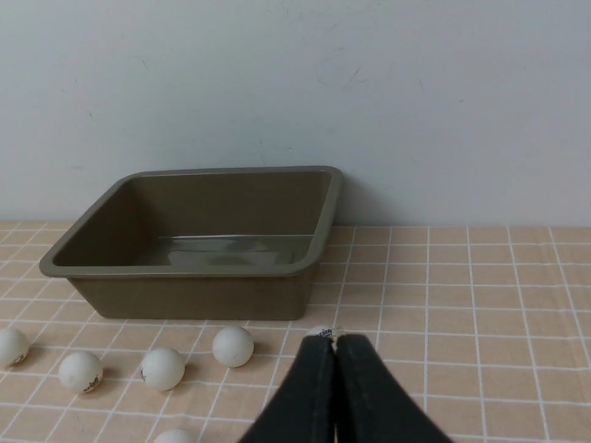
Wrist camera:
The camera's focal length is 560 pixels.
Prompt: width of the matte white plastic ball at [231, 345]? In cm, please. A rough figure will do. Number only.
Response: 4

